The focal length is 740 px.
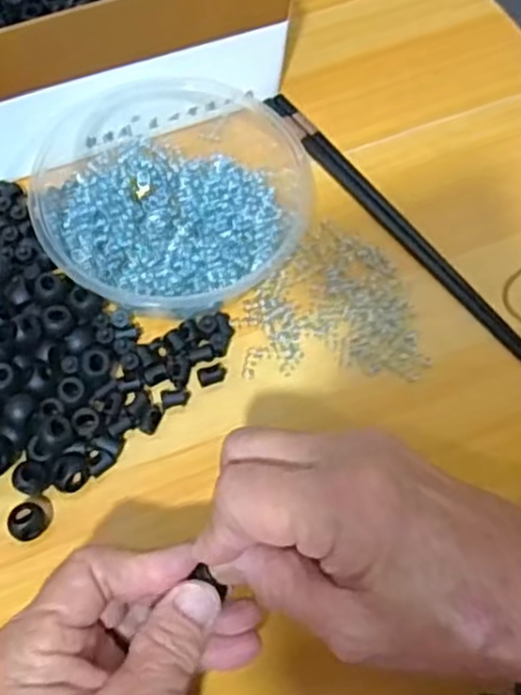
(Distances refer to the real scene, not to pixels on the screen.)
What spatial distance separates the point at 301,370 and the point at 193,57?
0.194m

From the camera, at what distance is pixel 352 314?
41.7cm

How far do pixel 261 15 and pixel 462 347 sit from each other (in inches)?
8.57

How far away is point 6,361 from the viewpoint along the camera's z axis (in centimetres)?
36.8

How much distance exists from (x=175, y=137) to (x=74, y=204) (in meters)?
0.099

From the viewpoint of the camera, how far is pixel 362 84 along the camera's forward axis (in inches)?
19.85

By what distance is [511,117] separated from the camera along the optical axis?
495mm

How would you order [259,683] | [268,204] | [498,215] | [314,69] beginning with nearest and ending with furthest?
[259,683]
[268,204]
[498,215]
[314,69]

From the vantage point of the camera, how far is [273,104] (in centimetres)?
47.4

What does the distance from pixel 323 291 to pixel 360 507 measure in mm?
198

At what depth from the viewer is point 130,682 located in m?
0.265

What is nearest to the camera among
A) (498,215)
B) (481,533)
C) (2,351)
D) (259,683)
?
(481,533)

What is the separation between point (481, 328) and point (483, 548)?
0.619 feet

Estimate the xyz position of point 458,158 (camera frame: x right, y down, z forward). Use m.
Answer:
(0.122, -0.119, 0.477)

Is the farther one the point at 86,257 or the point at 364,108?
the point at 364,108

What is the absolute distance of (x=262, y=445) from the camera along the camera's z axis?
280 mm

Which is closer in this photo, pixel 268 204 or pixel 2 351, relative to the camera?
pixel 2 351

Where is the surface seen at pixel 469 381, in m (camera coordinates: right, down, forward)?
(0.108, 0.017, 0.408)

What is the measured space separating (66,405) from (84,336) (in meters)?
0.038

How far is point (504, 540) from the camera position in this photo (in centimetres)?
26.1

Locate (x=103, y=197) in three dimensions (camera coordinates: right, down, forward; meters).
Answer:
(-0.087, -0.084, 0.403)

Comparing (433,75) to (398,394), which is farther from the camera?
(433,75)

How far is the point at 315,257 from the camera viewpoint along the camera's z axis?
431 mm
